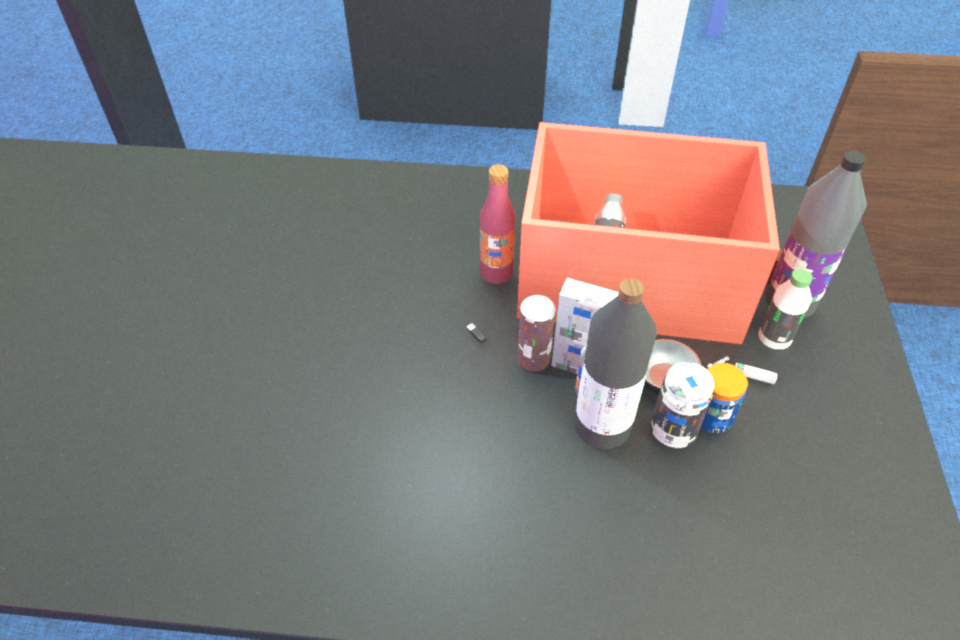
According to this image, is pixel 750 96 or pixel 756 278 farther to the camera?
pixel 750 96

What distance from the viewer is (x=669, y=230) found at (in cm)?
147.5

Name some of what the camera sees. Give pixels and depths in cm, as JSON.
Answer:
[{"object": "bottle", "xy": [823, 228], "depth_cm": 119.8}, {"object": "jar", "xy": [724, 397], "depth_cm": 112.9}]

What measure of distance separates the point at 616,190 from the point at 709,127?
2.023m

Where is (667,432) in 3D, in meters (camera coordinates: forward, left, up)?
(1.152, -0.276, -0.166)

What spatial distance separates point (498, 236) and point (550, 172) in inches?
7.32

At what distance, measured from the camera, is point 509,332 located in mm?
1331

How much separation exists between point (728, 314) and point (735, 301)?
0.032 meters

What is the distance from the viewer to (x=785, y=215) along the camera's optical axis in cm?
152.3

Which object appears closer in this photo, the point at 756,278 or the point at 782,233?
the point at 756,278

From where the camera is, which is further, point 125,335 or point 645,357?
point 125,335

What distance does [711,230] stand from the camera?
4.787ft

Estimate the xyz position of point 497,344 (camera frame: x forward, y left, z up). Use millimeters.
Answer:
(1314, -29, -41)

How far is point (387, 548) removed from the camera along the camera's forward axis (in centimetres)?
108.0

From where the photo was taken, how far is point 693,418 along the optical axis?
1113mm

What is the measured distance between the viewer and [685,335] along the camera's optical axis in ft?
4.328

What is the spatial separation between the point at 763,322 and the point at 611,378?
1.308ft

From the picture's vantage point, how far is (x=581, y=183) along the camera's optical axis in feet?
4.669
